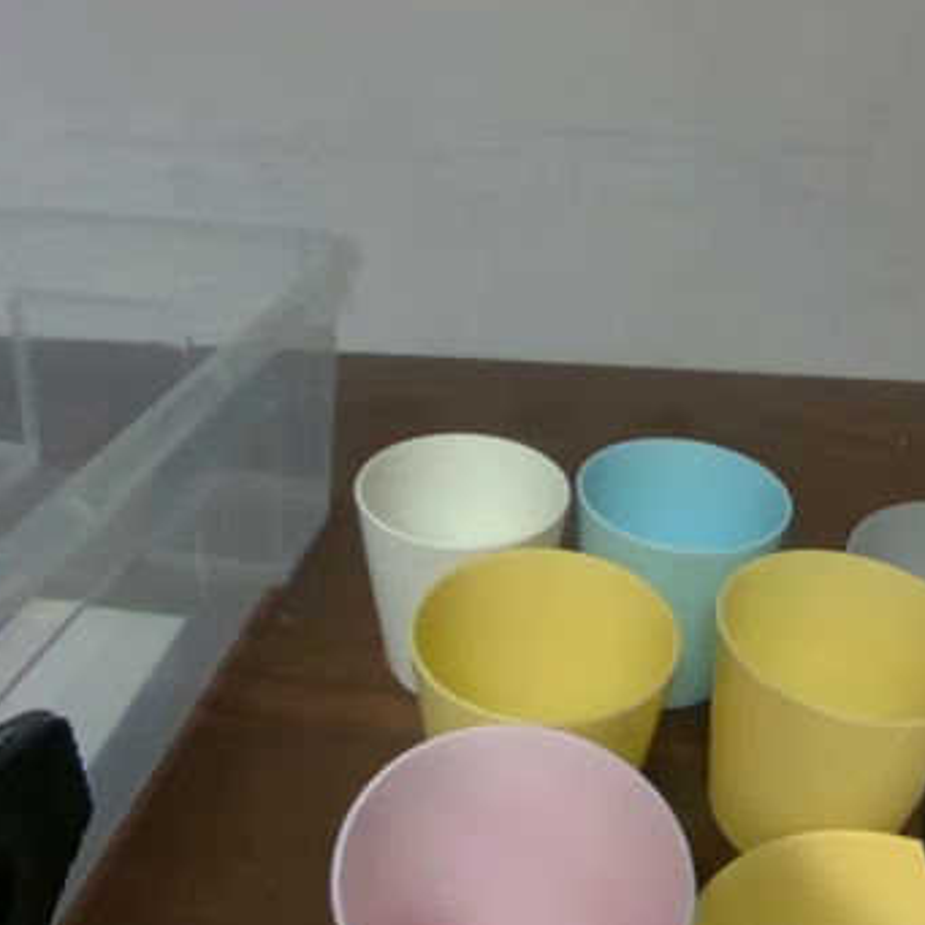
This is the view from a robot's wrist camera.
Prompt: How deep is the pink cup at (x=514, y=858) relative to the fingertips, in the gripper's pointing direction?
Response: 9.6 cm

